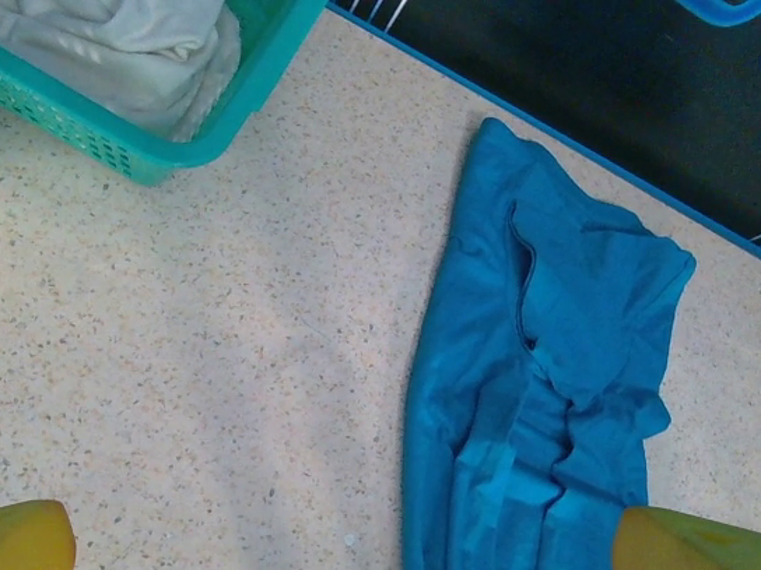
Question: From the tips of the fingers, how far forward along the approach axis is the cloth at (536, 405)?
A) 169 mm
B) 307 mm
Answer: B) 307 mm

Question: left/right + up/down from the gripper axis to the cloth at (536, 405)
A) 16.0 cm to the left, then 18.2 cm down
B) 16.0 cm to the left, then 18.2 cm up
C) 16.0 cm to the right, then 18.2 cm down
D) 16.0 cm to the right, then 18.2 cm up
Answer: C) 16.0 cm to the right, then 18.2 cm down

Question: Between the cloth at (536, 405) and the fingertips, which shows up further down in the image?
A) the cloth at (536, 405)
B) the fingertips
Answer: B) the fingertips

